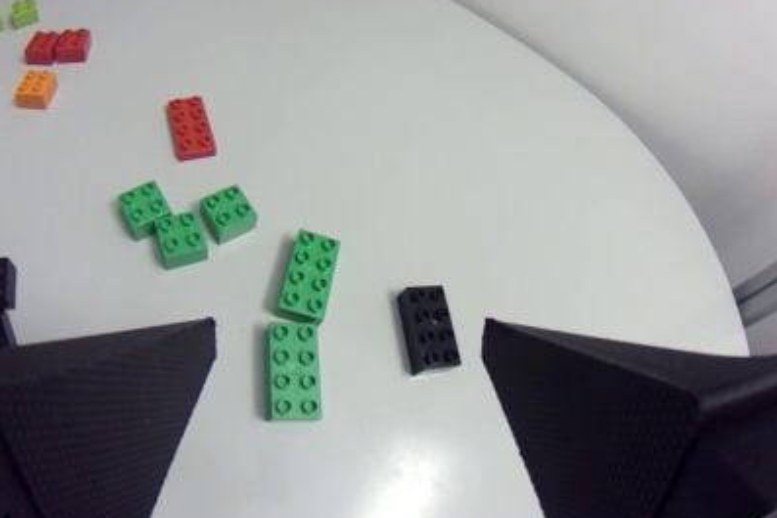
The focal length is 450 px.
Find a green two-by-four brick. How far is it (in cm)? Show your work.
Location: (296, 403)
Edges: (269, 371), (318, 371)
Apparent span = 318 - 269 = 49 px
True span ~ 3.0 cm
Distance from the camera = focal length * true span / apparent span = 450 * 3.0 / 49 = 27.6 cm
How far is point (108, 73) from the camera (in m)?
0.365
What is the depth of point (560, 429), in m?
0.074
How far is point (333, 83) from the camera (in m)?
0.444
